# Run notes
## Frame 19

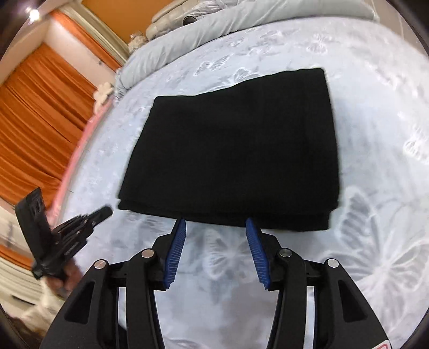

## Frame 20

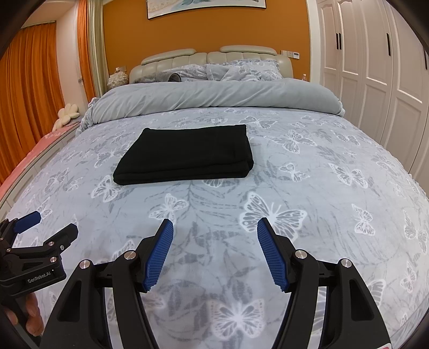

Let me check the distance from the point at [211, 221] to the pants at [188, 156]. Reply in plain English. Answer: A straight line from the point at [211, 221] to the pants at [188, 156] would be 0.160 m long.
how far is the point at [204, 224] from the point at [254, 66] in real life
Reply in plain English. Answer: The segment joining the point at [254, 66] and the point at [204, 224] has a length of 1.402 m.
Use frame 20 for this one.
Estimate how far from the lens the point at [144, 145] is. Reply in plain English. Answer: In camera coordinates, the point at [144, 145] has a depth of 0.422 m.
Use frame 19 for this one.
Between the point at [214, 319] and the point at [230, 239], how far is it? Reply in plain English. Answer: Between the point at [230, 239] and the point at [214, 319], the distance is 0.096 m.
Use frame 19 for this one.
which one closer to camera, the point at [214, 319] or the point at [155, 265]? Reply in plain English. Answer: Of the point at [214, 319] and the point at [155, 265], the lower depth value goes to the point at [155, 265].
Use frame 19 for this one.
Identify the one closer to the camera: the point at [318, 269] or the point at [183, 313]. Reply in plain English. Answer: Between the point at [183, 313] and the point at [318, 269], the nearer to the camera turns out to be the point at [318, 269].
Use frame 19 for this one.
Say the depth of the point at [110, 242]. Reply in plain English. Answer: Along the camera's viewing axis, the point at [110, 242] is 0.287 m out.
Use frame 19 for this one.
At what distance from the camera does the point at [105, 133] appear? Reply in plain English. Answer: The estimated depth of the point at [105, 133] from the camera is 0.735 m.
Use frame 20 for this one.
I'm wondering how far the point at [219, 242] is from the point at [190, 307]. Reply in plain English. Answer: The direct distance between the point at [190, 307] and the point at [219, 242] works out to 0.107 m.
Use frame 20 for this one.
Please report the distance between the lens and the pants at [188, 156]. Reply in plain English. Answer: Measured from the camera, the pants at [188, 156] are 0.359 m away.
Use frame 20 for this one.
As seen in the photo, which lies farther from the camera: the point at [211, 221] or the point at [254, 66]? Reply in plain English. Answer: Of the point at [211, 221] and the point at [254, 66], the one with the larger depth is the point at [254, 66].
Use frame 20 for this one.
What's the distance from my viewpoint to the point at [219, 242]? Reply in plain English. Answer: The distance from the camera to the point at [219, 242] comes out to 0.237 m.
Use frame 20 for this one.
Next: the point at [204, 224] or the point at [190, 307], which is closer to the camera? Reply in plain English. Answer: Between the point at [204, 224] and the point at [190, 307], the lens is nearest to the point at [190, 307].
